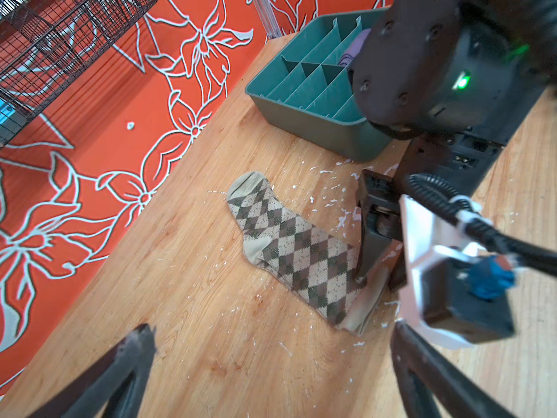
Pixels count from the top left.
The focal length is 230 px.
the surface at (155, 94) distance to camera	586 mm
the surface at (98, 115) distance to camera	505 mm
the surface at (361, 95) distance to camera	140 mm
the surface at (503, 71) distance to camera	122 mm
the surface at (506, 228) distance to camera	246 mm
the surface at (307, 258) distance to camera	323 mm
